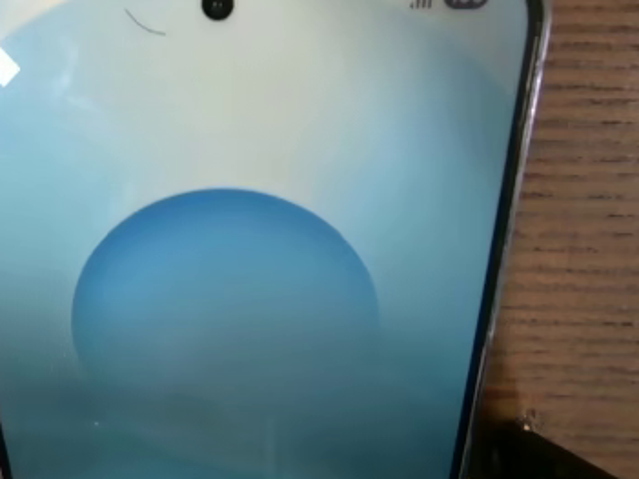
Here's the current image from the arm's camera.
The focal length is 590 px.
Where along the depth axis is the spot at pixel x=144, y=108, counting from the camera? Reply in plain English.
=> It's 2.7 inches away.
Tell me how far into the scene the spot at pixel x=619, y=132 sits, measured from the camera. Reply in plain English.
=> 3.4 inches or so.
Give me the depth of the spot at pixel x=294, y=88. Reply in plain English.
=> It's 2.8 inches away.
How far from the camera would you say the spot at pixel x=557, y=458 is? Reply in plain English.
=> Approximately 3.4 inches.
Measure how far the spot at pixel x=557, y=458 and the spot at pixel x=144, y=108 are from each other. Reply in plain English.
=> Around 2.9 inches.
From where this photo was taken, how far away is the spot at pixel x=601, y=474? Reply in plain English.
=> Estimated at 3.2 inches.
How far away does the spot at pixel x=485, y=203 sit from the point where this was shot? Reply in plain English.
=> Roughly 3.2 inches.
